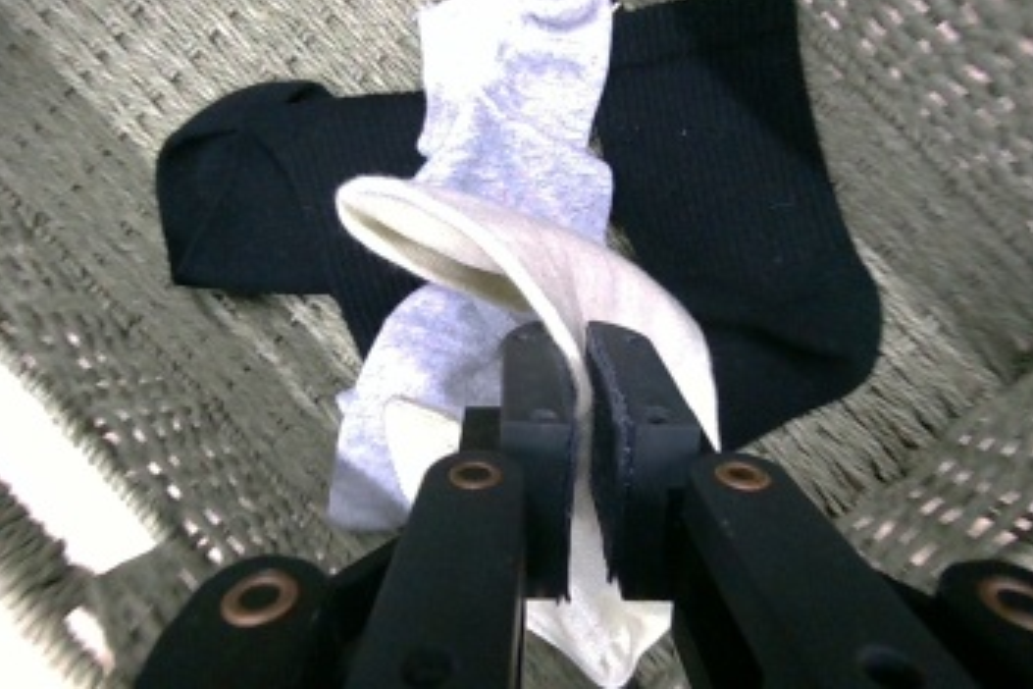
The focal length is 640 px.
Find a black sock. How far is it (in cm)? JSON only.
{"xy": [725, 198], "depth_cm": 21.6}
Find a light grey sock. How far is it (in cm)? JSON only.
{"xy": [504, 139], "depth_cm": 20.1}
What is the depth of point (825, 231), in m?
0.216
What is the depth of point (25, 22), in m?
0.243
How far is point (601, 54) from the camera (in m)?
0.213
